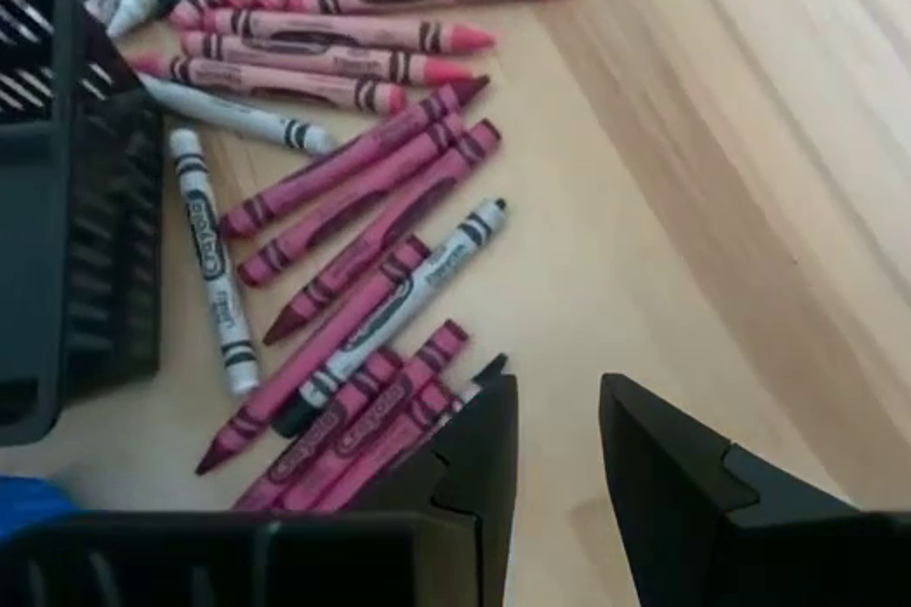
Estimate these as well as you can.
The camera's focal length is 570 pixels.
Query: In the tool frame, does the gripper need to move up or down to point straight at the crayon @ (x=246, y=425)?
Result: down
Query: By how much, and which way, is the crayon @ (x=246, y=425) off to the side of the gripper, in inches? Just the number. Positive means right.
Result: -3.4
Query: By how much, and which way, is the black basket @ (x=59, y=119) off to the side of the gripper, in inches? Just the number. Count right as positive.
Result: -4.4
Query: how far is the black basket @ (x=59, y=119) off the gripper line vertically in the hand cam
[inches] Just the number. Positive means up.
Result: 2.0
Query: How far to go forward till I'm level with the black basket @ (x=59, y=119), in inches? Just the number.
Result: 1.3
